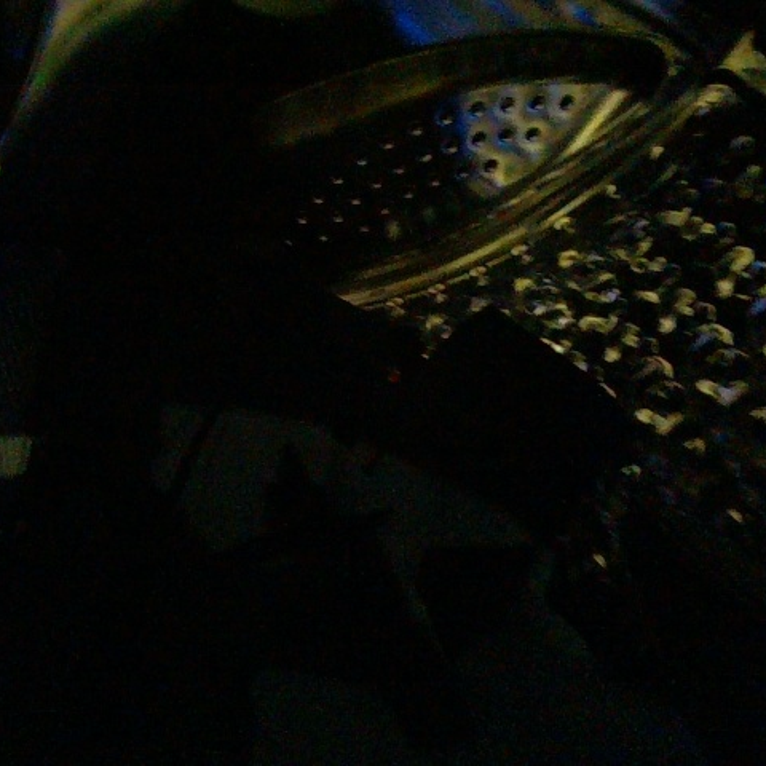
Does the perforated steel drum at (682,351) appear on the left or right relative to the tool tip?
right
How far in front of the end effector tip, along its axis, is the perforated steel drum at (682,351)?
8.0 in
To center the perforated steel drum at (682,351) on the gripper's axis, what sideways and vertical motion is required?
7.1 in right; 2.9 in down
